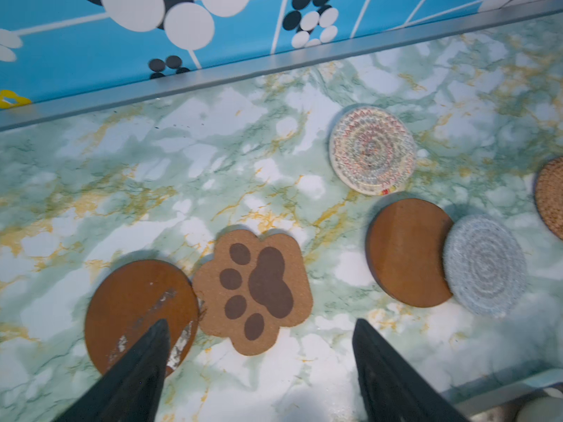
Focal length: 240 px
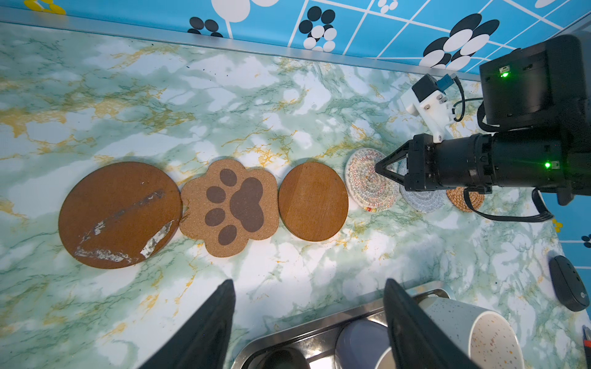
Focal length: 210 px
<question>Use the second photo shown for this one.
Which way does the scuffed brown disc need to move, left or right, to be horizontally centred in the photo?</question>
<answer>Right.</answer>
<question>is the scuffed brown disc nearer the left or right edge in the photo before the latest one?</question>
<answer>Right.</answer>
